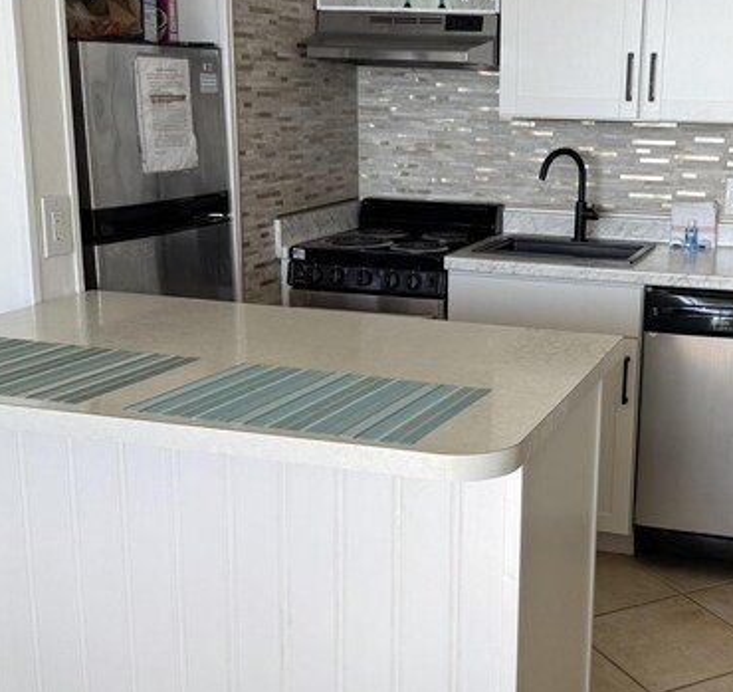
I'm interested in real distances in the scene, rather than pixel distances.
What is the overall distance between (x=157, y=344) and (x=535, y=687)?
979 mm

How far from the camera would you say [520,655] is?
187 cm

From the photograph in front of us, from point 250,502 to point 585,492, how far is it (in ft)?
2.36

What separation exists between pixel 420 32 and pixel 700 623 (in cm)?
200

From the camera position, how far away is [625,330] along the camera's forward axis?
11.2 ft

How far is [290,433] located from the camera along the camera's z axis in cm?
170

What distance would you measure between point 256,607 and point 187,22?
1960mm

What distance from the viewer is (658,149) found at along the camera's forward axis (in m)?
3.91

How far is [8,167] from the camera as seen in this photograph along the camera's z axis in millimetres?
2598

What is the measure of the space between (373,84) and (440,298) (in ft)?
3.35

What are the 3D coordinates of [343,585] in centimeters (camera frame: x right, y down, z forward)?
(-4, 40, 193)

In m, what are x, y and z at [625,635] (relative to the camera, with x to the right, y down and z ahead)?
(0.69, 0.77, 3.09)

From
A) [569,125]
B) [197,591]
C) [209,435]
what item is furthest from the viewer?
[569,125]

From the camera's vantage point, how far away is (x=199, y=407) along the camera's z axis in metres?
1.84

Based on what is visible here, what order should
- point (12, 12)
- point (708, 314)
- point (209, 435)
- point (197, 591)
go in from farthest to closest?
point (708, 314) → point (12, 12) → point (197, 591) → point (209, 435)

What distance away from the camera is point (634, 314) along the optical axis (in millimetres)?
3387

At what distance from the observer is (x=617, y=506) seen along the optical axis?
3.53 m

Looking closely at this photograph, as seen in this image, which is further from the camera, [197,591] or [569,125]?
[569,125]

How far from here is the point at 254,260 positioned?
364 cm

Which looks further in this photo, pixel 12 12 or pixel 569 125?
pixel 569 125

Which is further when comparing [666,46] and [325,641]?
[666,46]

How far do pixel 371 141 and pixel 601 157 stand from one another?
2.82 ft

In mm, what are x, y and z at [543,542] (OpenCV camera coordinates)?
(306, 338, 1996)
